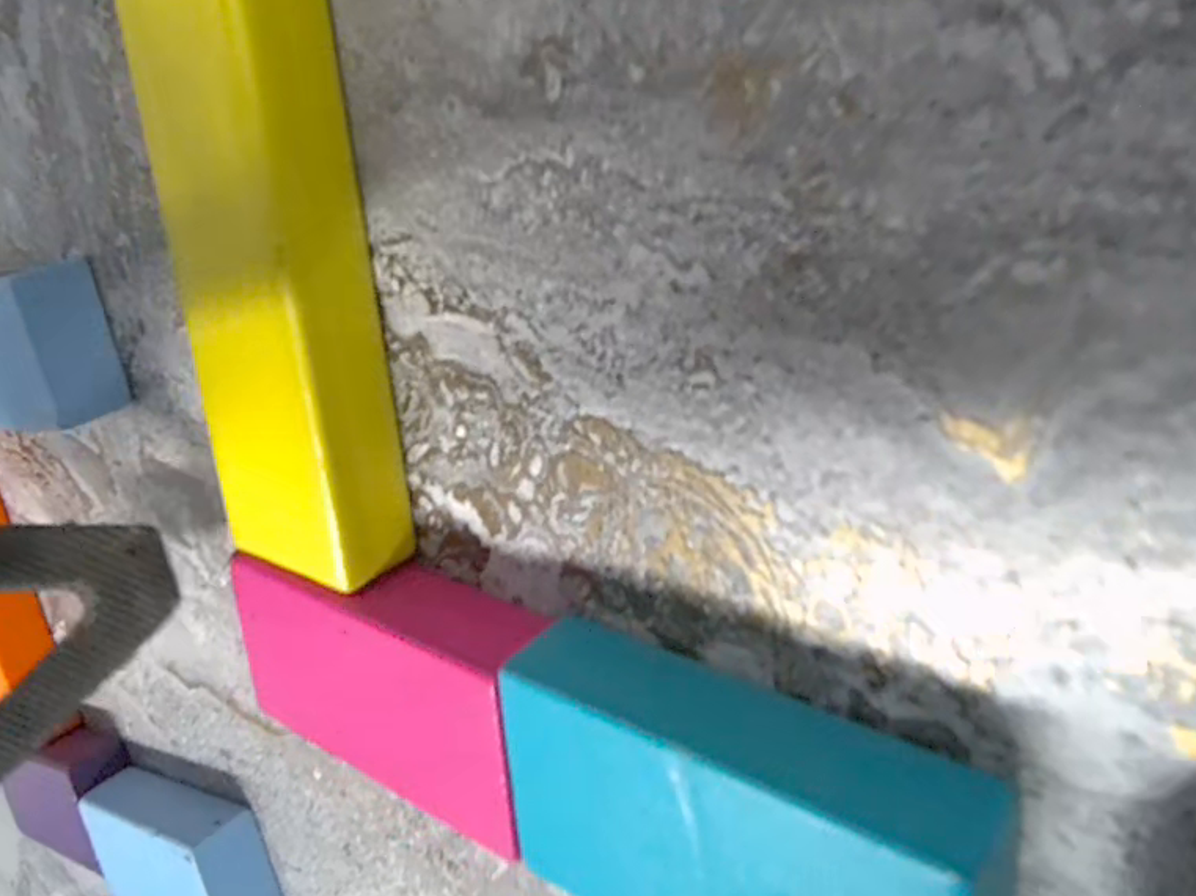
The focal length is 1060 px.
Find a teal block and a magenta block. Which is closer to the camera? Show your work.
Teal block: at (744, 824), depth ≈ 11.2 cm
Magenta block: at (377, 667), depth ≈ 15.0 cm
Compare the depths: 11.2 < 15.0
Closer: teal block
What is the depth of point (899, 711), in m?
0.113
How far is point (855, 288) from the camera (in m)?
0.103
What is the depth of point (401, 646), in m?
0.145
